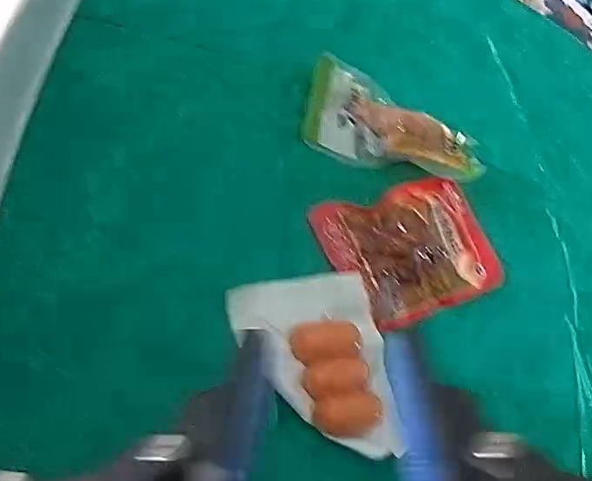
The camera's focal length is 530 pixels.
The actual distance between the spot at pixel (x=226, y=416) and the spot at pixel (x=87, y=436) is close to 12.9 centimeters.
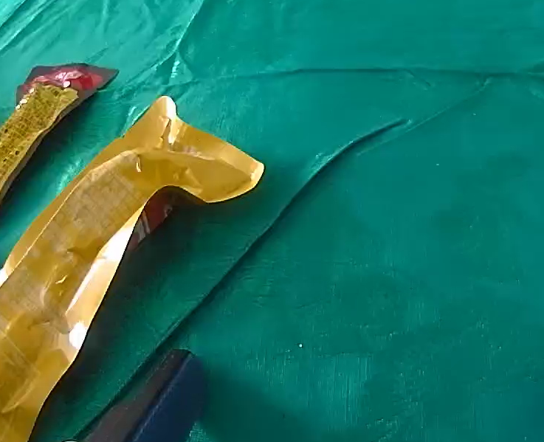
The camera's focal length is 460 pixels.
The actual distance between the spot at pixel (x=460, y=106) and the spot at pixel (x=261, y=340) is close to 11.9 centimeters.
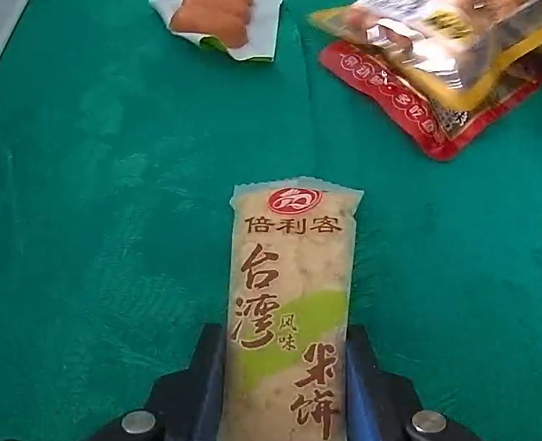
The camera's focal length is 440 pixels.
The actual distance between the spot at pixel (x=27, y=332) and the spot at pixel (x=109, y=259) is close to 3.9 centimeters.
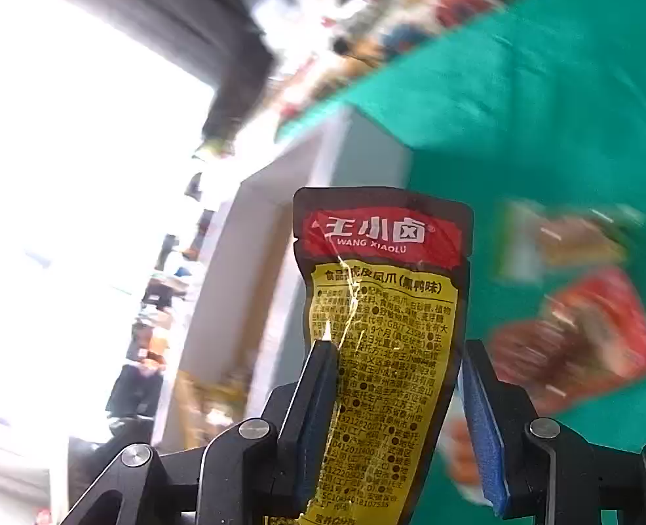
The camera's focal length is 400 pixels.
The actual distance between the spot at pixel (x=365, y=442) and the spot at pixel (x=417, y=378) is close to 2.3 centimeters.
